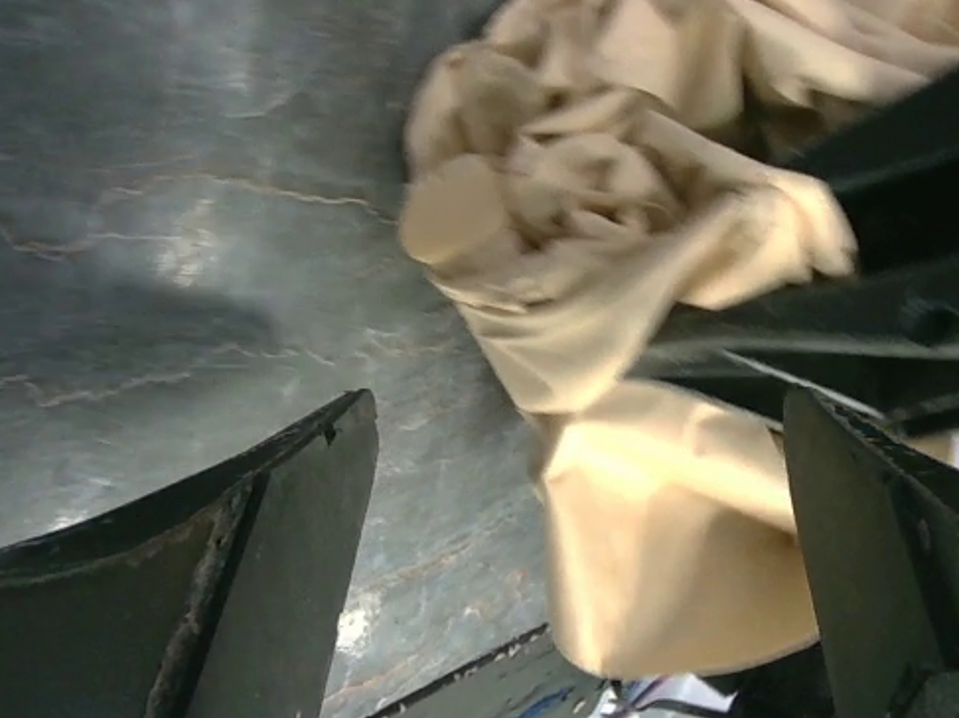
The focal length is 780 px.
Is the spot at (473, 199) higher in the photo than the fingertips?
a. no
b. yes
b
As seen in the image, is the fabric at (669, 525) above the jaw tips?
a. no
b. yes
a
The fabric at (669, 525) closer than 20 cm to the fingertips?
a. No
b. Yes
b
